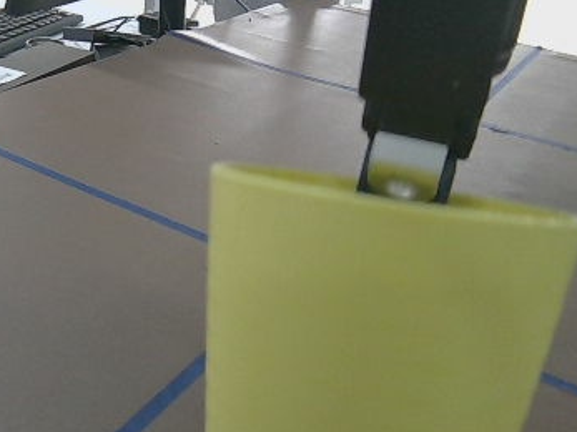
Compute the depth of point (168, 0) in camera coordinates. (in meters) 1.073
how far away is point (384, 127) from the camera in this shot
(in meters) 0.214
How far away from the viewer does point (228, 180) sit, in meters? 0.207
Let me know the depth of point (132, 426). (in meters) 0.399
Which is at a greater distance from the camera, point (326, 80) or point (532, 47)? point (532, 47)
